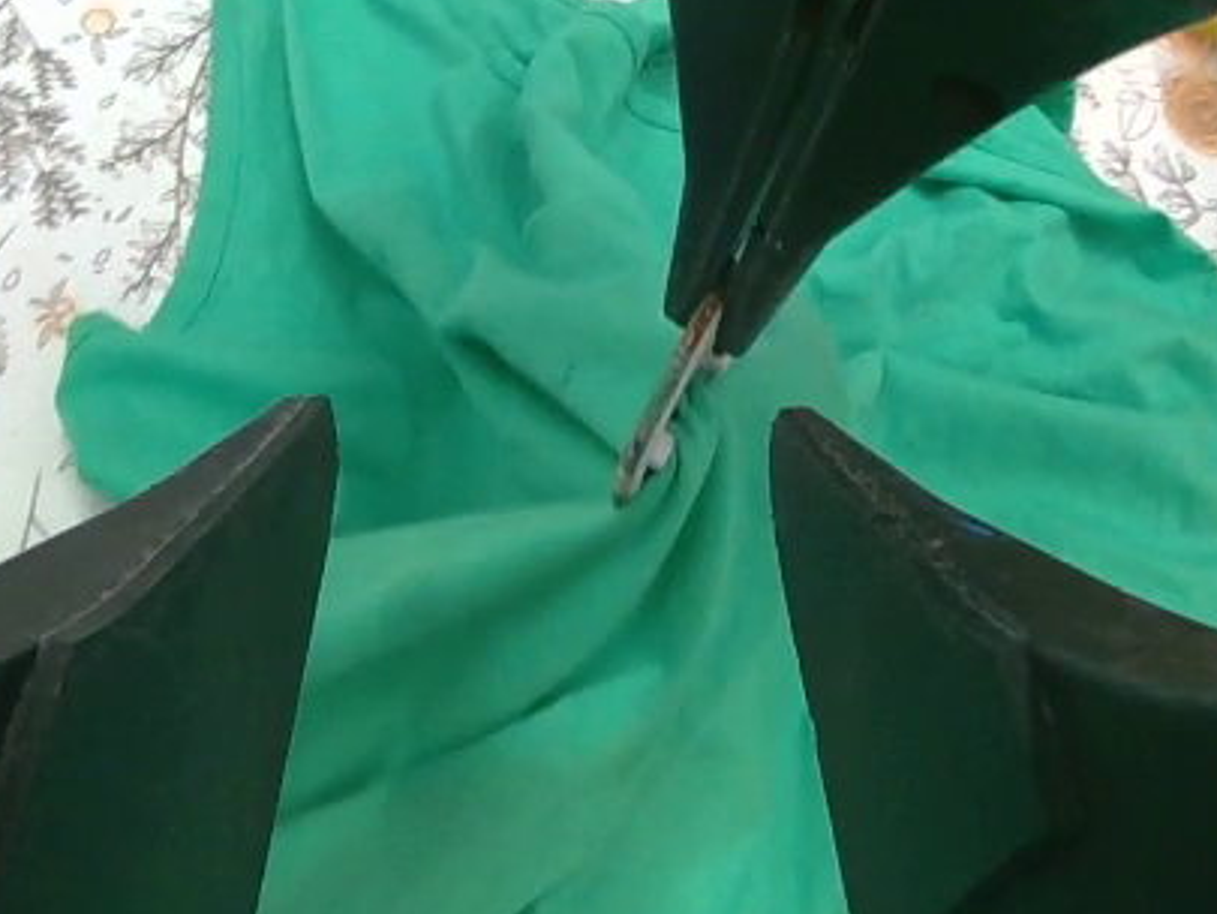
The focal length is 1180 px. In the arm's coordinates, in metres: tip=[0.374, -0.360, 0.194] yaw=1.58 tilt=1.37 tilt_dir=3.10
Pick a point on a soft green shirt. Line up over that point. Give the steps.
Soft green shirt: at (425, 145)
Going straight down, the gripper lands at: (398, 655)
Error right in the picture ≈ -0.003 m
Error up in the picture ≈ 0.146 m
Picture right, in the arm's axes = (cos(yaw), sin(yaw)) = (cos(1.58), sin(1.58)) = (-0.009, 1.000)
Picture up, in the arm's axes = (-sin(yaw), cos(yaw)) = (-1.000, -0.009)
Move = error right × picture right + error up × picture up = -0.003 × (-0.009, 1.000) + 0.146 × (-1.000, -0.009) = (-0.146, -0.004) m
Goal = tip + move = (0.374, -0.360) + (-0.146, -0.004) = (0.228, -0.364) m
Length of the move = √((-0.146)² + (-0.004)²) = 0.146 m
Lined up before the move (within 0.02 m)? 0.146 ≥ 0.02, so no
